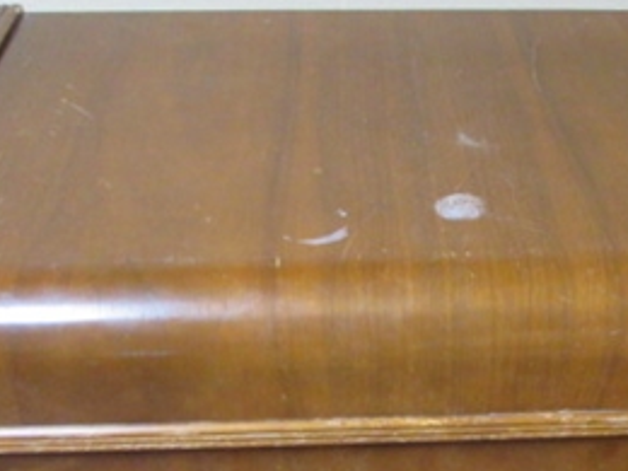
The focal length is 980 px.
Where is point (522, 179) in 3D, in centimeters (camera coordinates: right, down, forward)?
(14, -4, 66)

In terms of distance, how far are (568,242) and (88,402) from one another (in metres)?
0.30

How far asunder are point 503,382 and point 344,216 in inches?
5.8

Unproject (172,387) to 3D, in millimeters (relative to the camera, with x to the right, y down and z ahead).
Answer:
(-82, 89, 578)

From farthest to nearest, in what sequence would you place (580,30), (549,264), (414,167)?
(580,30)
(414,167)
(549,264)

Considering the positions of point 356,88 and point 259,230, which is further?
point 356,88

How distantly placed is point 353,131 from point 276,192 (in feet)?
0.34

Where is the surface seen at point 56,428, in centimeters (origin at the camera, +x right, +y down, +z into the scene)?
(-15, 12, 60)

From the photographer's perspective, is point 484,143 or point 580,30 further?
point 580,30

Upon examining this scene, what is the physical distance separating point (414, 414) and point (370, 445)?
0.04 m

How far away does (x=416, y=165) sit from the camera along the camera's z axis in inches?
26.8

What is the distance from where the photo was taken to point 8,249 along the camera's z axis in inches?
23.8

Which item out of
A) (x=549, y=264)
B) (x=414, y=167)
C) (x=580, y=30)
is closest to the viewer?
(x=549, y=264)

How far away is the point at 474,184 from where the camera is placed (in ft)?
2.16

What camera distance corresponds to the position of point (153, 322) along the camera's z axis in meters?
0.56

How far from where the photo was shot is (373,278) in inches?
22.5

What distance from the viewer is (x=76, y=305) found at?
57 cm

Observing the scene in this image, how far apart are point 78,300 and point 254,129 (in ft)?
0.71

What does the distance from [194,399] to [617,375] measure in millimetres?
252

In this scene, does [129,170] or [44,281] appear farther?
[129,170]

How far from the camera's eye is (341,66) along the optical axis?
821 mm

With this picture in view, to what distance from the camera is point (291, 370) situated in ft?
1.87

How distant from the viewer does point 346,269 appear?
0.58 meters
